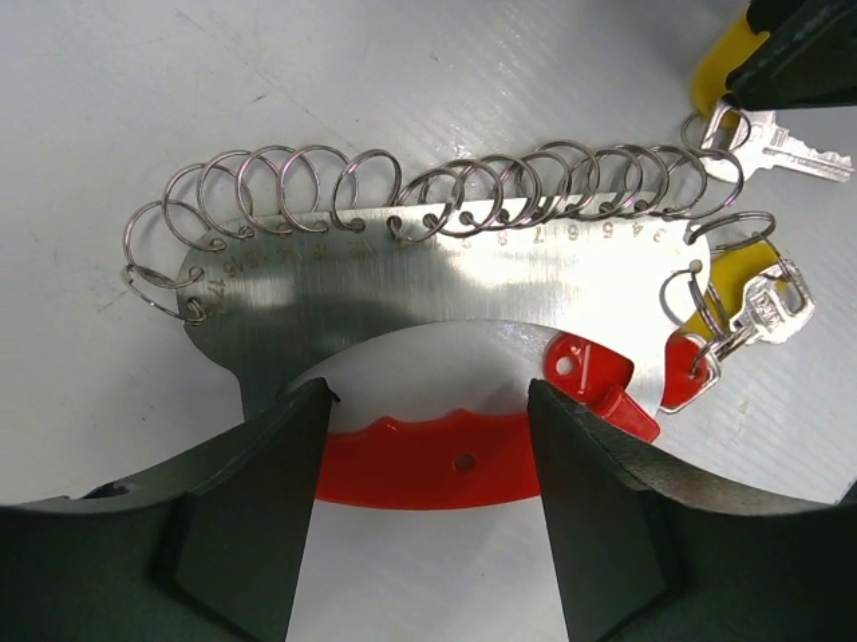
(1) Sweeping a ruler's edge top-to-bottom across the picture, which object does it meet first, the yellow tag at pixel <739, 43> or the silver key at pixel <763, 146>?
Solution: the yellow tag
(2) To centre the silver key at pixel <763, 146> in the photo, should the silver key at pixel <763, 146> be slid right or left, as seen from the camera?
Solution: left
